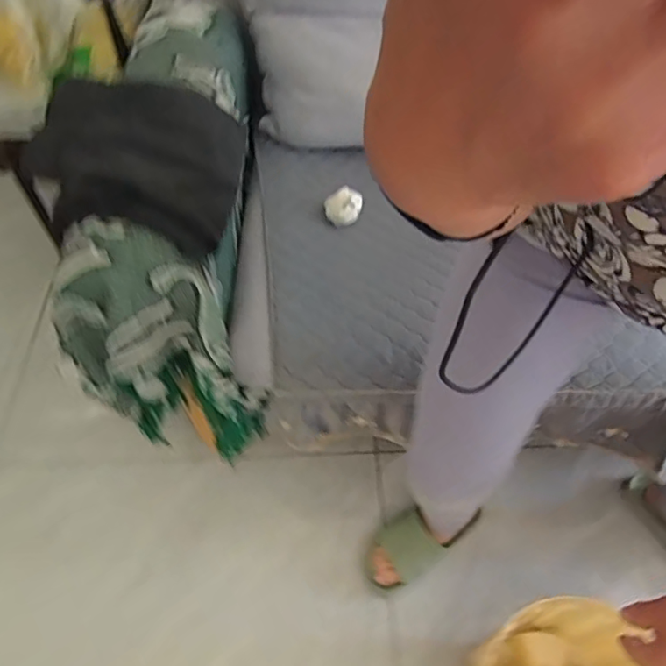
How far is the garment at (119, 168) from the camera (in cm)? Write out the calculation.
Edge pixels: (19, 162), (244, 162)
True size ≈ 30.1 cm
Size in the image = 244 − 19 = 225 px
Focal length ≈ 540 px
Distance from the camera = focal length × true size / size in the image = 540 × 30.1 / 225 = 72.2 cm
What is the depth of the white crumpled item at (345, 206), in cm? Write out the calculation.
Edge pixels: (343, 186), (343, 227)
True size ≈ 7.3 cm
Size in the image = 227 − 186 = 41 px
Distance from the camera = focal length × true size / size in the image = 540 × 7.3 / 41 = 96.1 cm
